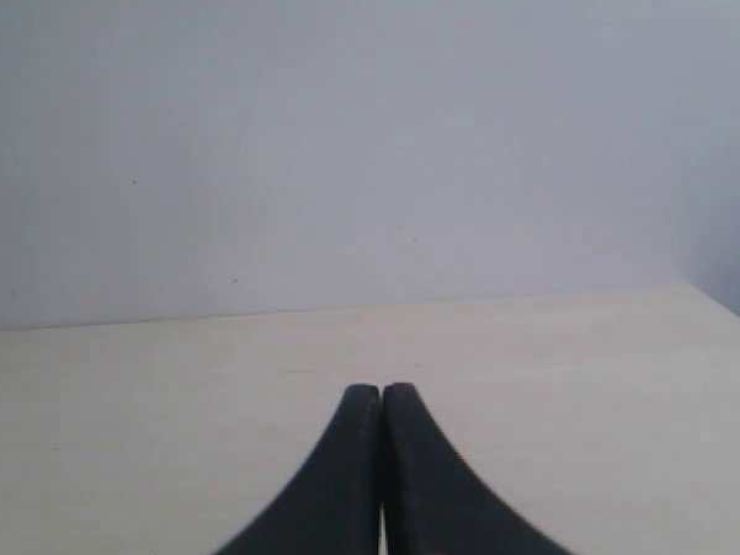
Query: which one is more distant the plain wall at 351,137 or the surface at 397,463
Result: the plain wall at 351,137
Query: In terms of depth, which comes first from the camera: the surface at 421,497 or the surface at 43,419?
Result: the surface at 421,497
Query: What's the length of the vector from the surface at 196,68 to the plain wall at 351,137?
Result: 0.168 m
Query: What is the distance between the camera and the surface at 196,68?
Result: 0.601 m
Query: How far does the surface at 494,102 lie from the point of view of this shot?
Result: 0.627 m
